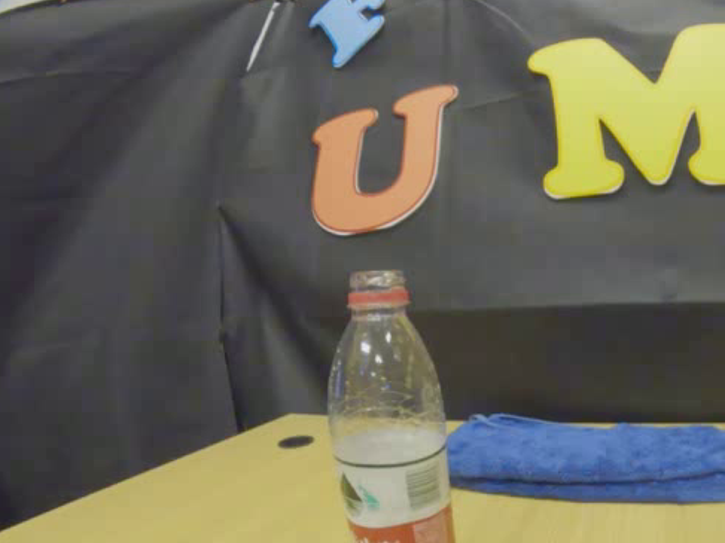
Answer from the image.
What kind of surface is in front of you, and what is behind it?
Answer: There is a light wood-coloured table with a black sheet hung behind it.
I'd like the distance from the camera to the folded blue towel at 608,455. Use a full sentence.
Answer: Measured from the camera, the folded blue towel at 608,455 is 38.9 cm away.
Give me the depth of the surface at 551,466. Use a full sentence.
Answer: The surface at 551,466 sits 39.6 cm from the camera.
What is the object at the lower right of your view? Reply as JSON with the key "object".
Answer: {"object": "folded blue towel"}
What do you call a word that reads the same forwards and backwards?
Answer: A word that reads the same in both directions is called a palindrome.
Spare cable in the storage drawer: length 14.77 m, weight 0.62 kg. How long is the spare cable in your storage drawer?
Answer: 14.77 m
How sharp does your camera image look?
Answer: Slightly soft and grainy
